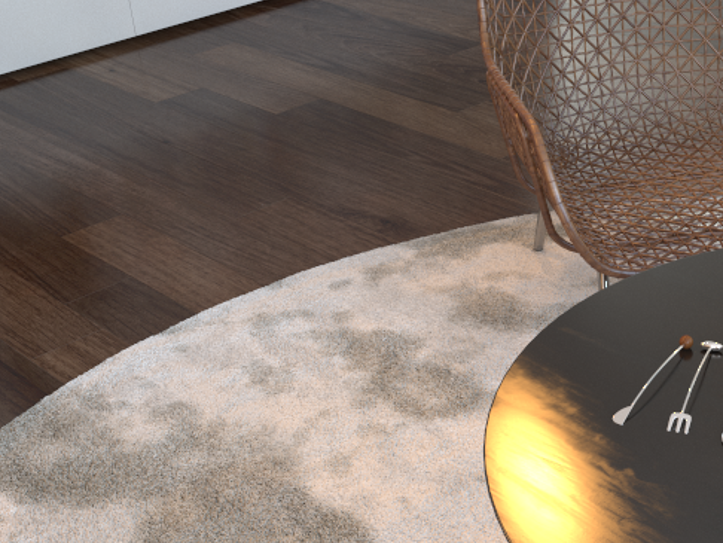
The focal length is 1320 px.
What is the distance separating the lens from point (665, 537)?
3.56 ft

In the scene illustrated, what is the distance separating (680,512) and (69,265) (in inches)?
74.7

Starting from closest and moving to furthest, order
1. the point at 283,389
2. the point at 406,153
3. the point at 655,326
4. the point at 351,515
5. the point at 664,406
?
the point at 664,406, the point at 655,326, the point at 351,515, the point at 283,389, the point at 406,153

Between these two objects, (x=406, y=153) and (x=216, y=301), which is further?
(x=406, y=153)

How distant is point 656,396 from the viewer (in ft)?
4.19

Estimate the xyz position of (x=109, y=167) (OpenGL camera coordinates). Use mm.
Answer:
(-600, 248, -3254)

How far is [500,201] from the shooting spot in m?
2.87

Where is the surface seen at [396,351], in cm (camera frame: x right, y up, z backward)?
(6, -14, -233)

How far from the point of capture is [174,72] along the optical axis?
3.87 metres

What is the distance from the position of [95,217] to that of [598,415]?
1.93 metres

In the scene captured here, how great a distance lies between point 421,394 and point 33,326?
2.65 feet

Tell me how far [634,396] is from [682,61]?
8.17 feet

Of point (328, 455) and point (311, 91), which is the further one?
point (311, 91)

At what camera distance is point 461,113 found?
3.37 metres

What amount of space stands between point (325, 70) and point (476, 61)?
1.41 ft

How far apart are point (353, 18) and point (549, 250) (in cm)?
181

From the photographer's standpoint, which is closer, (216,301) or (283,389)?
(283,389)

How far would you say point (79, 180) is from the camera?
319 centimetres

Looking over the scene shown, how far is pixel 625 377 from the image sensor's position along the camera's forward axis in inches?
51.8

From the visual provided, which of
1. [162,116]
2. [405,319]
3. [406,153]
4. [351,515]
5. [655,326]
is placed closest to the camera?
[655,326]

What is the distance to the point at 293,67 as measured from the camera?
382 centimetres

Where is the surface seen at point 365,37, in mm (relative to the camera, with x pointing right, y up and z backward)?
(15, 704, -4021)

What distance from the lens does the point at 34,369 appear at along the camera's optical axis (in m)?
2.41
